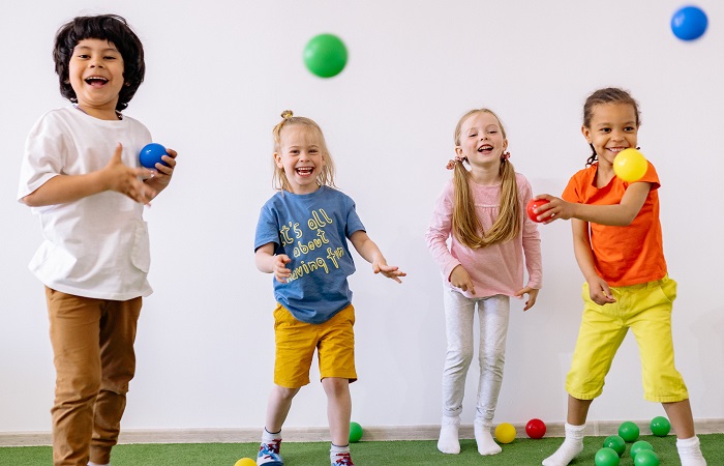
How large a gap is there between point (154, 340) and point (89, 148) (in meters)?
1.17

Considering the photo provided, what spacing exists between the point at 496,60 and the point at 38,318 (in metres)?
2.02

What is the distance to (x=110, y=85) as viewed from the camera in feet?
6.72

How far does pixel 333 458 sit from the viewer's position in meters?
2.51

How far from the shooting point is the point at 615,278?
2.37 meters

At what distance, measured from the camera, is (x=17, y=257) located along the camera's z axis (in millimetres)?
2938

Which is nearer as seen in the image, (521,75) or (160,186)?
(160,186)

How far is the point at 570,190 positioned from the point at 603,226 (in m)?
0.16

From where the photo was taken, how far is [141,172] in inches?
73.9

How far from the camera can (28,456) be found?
2.79 m

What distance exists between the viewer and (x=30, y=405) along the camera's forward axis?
2.94 m

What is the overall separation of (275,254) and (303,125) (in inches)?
17.4

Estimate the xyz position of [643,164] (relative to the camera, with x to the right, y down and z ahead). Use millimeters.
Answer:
(773, -189, 2100)

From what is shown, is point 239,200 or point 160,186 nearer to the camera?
point 160,186

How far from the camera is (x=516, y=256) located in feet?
9.11

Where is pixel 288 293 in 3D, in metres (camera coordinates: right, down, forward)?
(-0.25, 0.20, 2.54)

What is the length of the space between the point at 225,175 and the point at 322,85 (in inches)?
19.9

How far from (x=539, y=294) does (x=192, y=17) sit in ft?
5.61

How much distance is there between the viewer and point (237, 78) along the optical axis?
2943 millimetres

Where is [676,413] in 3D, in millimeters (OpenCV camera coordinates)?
(932, 534, 2264)
